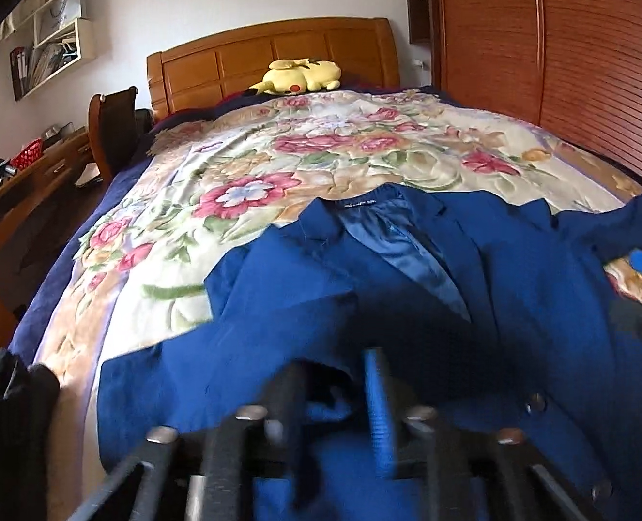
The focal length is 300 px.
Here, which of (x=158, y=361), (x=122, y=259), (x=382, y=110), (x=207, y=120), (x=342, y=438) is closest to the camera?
(x=342, y=438)

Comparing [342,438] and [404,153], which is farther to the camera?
[404,153]

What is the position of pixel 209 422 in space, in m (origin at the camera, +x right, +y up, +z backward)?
(-0.078, -0.108, -0.173)

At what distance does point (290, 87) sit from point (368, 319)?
4.431 ft

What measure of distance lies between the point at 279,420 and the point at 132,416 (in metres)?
0.208

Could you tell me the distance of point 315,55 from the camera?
138.3 centimetres

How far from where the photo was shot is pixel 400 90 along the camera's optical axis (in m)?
1.410

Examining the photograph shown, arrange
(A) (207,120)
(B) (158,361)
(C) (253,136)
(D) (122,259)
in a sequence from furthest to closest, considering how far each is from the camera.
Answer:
(A) (207,120) > (C) (253,136) > (D) (122,259) > (B) (158,361)

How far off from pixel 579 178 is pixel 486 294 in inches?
20.34

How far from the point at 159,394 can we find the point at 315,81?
1.461 meters

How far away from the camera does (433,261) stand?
0.987ft

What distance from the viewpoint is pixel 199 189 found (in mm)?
597

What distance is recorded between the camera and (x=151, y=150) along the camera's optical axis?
3.385ft

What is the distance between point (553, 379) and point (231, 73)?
173.6cm

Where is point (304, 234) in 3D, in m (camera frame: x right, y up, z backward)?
(-0.021, 0.033, -0.378)

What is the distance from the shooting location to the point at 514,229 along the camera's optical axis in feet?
1.096

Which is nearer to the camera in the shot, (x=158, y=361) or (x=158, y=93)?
(x=158, y=361)

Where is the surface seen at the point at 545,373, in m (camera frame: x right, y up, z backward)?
(0.193, -0.093, -0.189)

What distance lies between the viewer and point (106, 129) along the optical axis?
0.799 m

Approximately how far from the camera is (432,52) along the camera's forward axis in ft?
3.986

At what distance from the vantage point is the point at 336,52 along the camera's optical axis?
1.397 metres

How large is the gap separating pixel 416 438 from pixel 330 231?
32.1cm

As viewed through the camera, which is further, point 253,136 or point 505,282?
point 253,136
